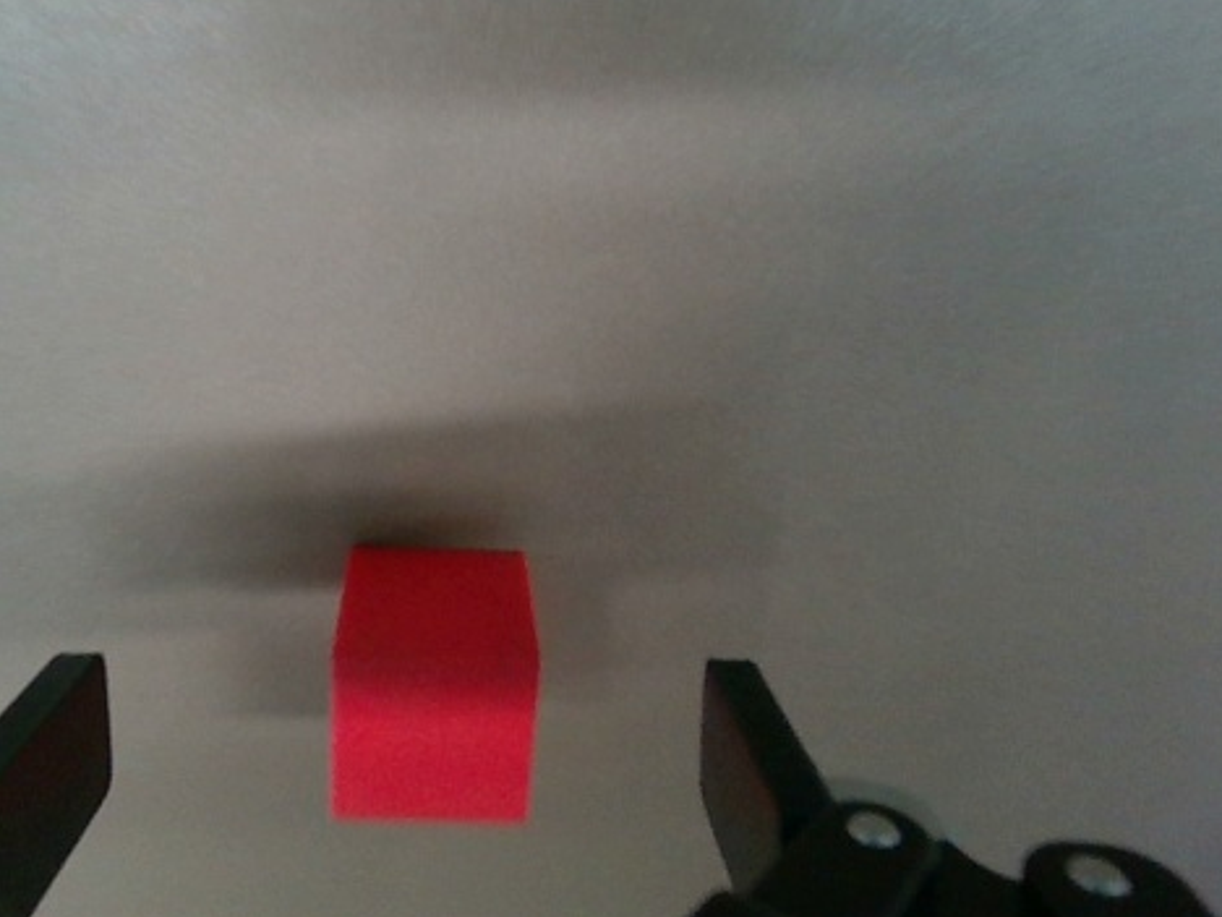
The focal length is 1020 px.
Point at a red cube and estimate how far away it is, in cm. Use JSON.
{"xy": [437, 638], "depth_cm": 16.7}
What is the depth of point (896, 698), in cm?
19.9
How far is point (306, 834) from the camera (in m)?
0.207
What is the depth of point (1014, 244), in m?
0.169
